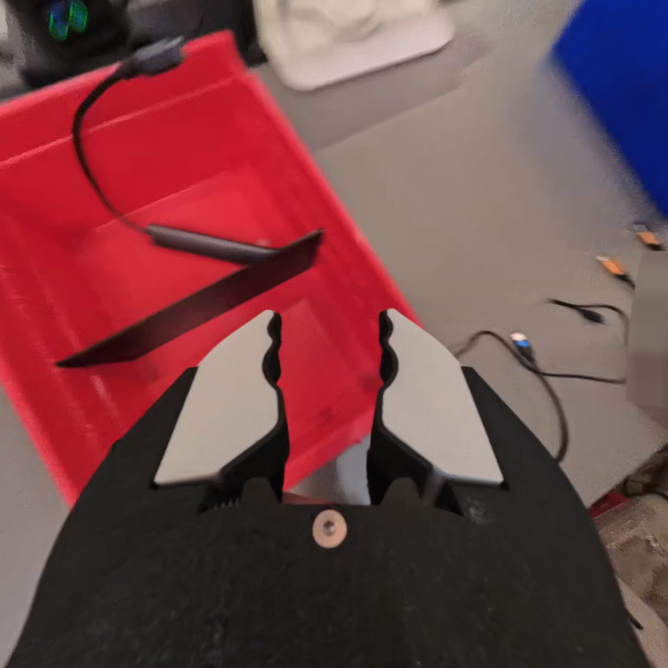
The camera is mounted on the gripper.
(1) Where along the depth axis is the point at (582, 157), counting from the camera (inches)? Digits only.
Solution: 13.7
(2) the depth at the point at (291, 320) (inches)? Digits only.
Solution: 10.6
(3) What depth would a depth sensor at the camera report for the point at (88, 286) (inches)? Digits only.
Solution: 9.8
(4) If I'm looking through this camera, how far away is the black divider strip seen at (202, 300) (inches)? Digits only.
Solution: 8.2
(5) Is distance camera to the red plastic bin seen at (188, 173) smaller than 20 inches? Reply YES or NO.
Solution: YES
